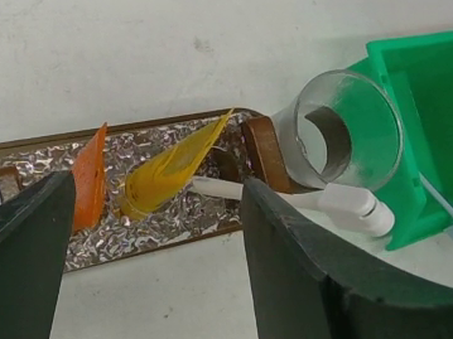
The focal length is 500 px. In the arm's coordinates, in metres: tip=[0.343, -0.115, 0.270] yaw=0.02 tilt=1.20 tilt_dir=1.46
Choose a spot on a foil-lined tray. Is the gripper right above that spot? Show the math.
Foil-lined tray: at (191, 217)
Where the gripper would land: (106, 213)
Offset right in the image ≈ 0.071 m
Offset up in the image ≈ 0.011 m
Image right, in the arm's axes = (cos(yaw), sin(yaw)) = (cos(0.02), sin(0.02)) = (1.000, 0.020)
Image up, in the arm's axes = (-sin(yaw), cos(yaw)) = (-0.020, 1.000)
Move = offset right × image right + offset up × image up = 0.071 × (1.000, 0.020) + 0.011 × (-0.020, 1.000) = (0.071, 0.012) m
Target = tip + move = (0.343, -0.115) + (0.071, 0.012) = (0.414, -0.103) m
Distance to move = √(0.071² + 0.012²) = 0.072 m
Lined up (within 0.02 m)? 0.072 ≥ 0.02, so no
